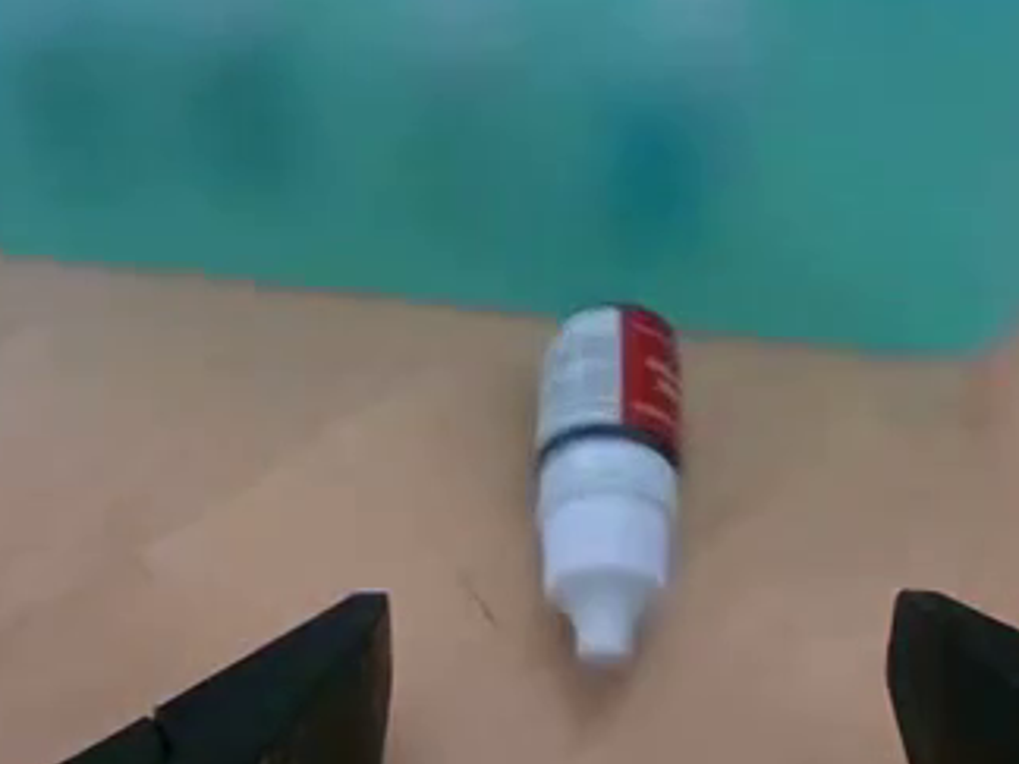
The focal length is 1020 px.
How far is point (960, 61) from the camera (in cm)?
11.6
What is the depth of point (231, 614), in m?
0.127
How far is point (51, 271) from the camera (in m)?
0.162
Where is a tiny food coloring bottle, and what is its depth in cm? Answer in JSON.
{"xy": [608, 448], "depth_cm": 12.2}
